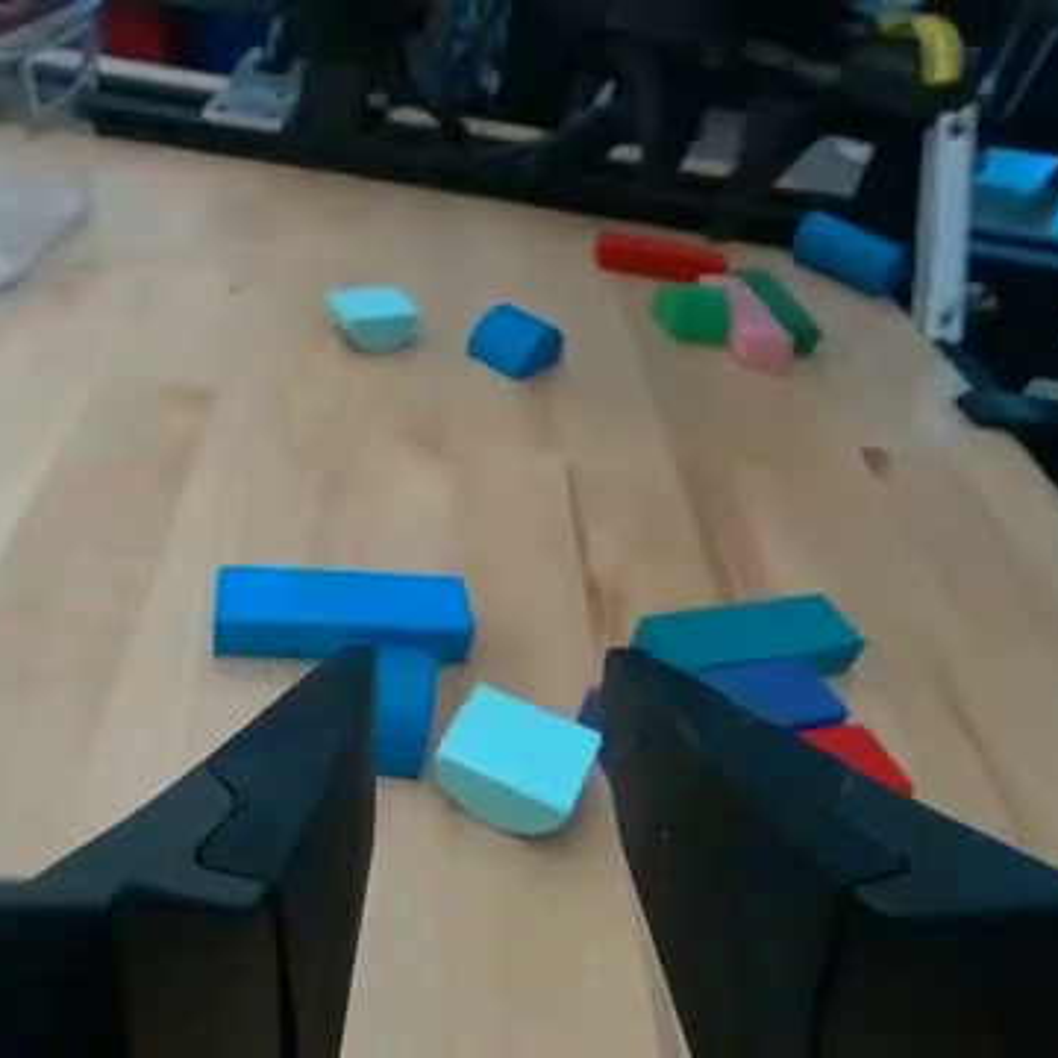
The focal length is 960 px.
Suppose the teal block seen at column 515, row 759 and the blue block seen at column 292, row 612 swapped positions. From the camera's view, which side of the blue block seen at column 292, row 612 would the teal block seen at column 515, row 759 sit on, left or right? -> Left
Suppose a light puff of air blows the blue block seen at column 292, row 612 slightly toward the camera's right. Do the blue block seen at column 292, row 612 and the teal block seen at column 515, row 759 end up closer together or further apart? -> Closer together
Which of the blue block seen at column 292, row 612 or the light-blue cube seen at column 371, row 310 has the larger y coordinate if y increases downward in the image? -> The blue block
For which would a laser rangefinder at the camera measure a longer light flight time: the teal block seen at column 515, row 759 or the light-blue cube seen at column 371, row 310? -> The light-blue cube
